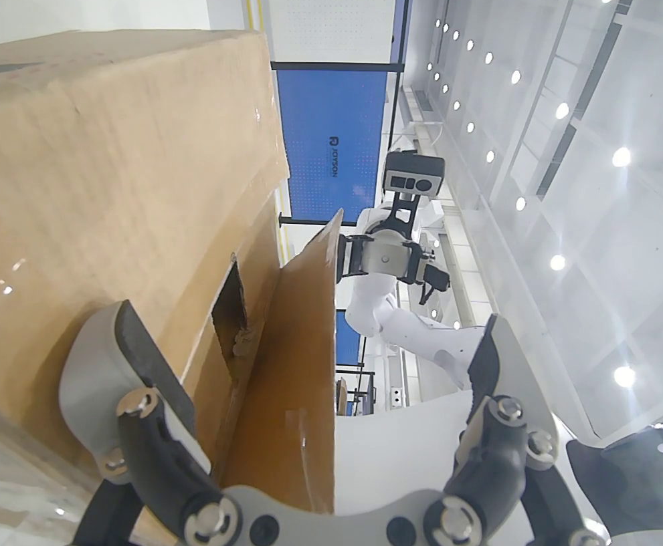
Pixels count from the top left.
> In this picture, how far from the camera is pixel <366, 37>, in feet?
8
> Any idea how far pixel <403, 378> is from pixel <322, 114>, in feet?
12
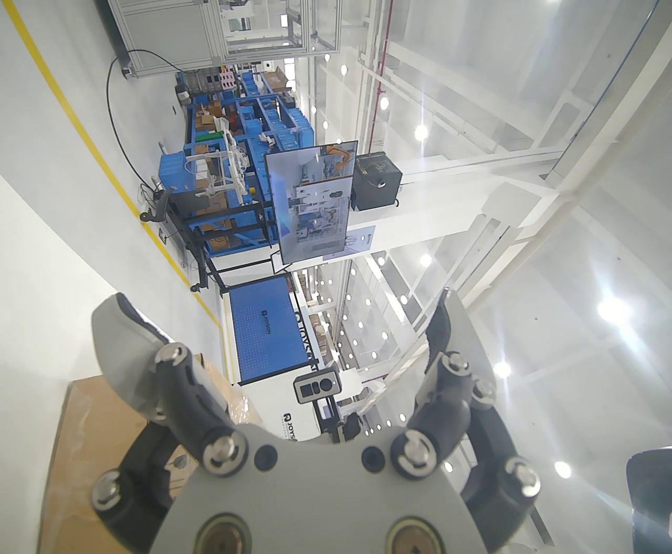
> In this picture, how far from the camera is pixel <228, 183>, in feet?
9
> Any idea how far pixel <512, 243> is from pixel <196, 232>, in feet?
15
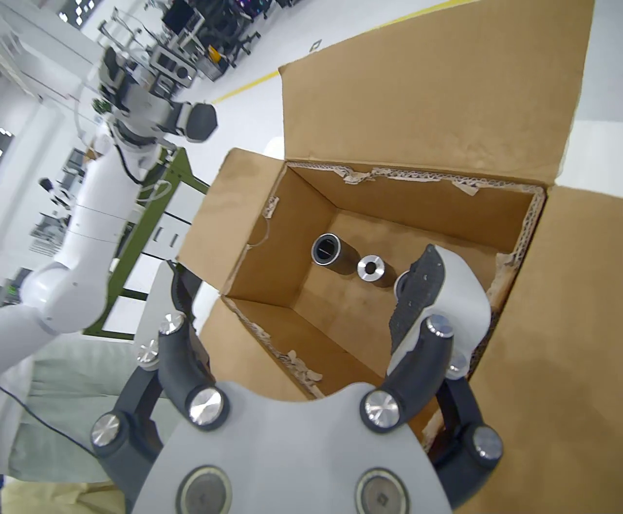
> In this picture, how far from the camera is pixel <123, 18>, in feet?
13
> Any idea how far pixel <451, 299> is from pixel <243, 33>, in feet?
15
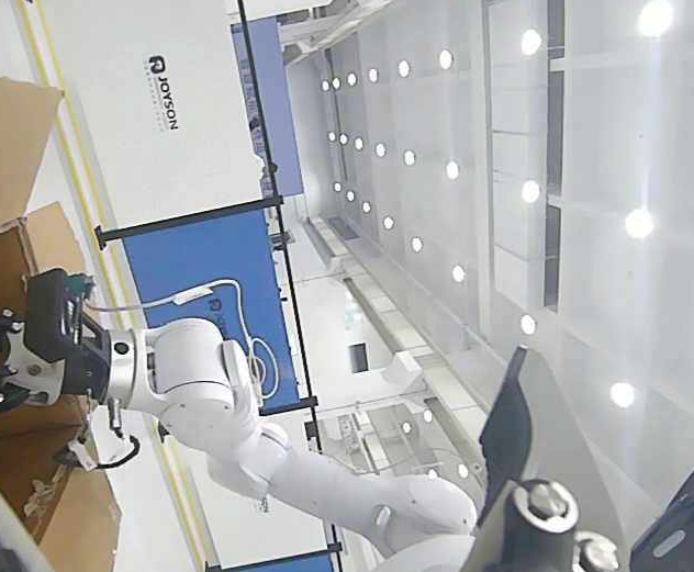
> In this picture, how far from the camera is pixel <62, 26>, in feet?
9
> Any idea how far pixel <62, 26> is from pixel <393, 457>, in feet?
22
